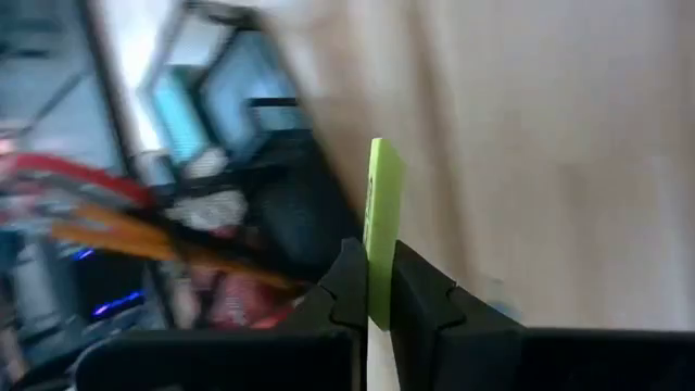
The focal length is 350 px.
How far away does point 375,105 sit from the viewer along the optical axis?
0.211 meters

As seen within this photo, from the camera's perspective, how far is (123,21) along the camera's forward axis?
36.7cm

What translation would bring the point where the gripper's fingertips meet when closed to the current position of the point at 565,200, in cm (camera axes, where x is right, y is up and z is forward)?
(9.0, 1.8, 5.2)

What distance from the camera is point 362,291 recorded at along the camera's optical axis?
0.071 m

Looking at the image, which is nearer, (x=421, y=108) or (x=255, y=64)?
(x=421, y=108)

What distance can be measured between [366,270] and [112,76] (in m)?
0.462

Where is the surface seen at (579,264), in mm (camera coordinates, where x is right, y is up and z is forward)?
(108, -31, 164)

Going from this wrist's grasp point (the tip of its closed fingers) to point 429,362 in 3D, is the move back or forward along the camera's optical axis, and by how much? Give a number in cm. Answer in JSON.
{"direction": "back", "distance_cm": 4.7}

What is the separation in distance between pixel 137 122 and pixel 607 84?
16.99 inches

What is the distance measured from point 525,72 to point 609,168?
0.056 m

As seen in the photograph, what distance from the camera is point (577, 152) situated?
155 mm

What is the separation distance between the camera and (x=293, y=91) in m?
0.247

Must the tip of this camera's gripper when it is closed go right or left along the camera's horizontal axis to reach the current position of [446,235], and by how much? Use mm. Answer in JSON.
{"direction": "right", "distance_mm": 46}

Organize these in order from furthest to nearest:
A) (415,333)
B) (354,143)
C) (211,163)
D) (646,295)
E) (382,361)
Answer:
(211,163), (382,361), (354,143), (646,295), (415,333)

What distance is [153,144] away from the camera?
38.4cm

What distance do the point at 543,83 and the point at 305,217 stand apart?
16.6cm

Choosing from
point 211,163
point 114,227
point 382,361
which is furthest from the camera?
point 211,163

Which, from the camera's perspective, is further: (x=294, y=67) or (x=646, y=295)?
(x=294, y=67)

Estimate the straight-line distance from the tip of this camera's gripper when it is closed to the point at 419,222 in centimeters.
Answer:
10.5

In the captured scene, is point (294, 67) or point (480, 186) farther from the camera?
point (294, 67)

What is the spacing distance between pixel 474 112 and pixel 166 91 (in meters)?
0.287

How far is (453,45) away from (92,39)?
0.453 meters

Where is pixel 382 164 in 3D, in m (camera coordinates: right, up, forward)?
(0.009, 0.009, 0.091)

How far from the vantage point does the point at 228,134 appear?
297mm

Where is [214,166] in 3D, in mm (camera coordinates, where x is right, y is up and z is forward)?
(-120, 28, 312)

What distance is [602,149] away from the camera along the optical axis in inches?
5.88

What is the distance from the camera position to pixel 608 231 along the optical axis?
0.155 meters
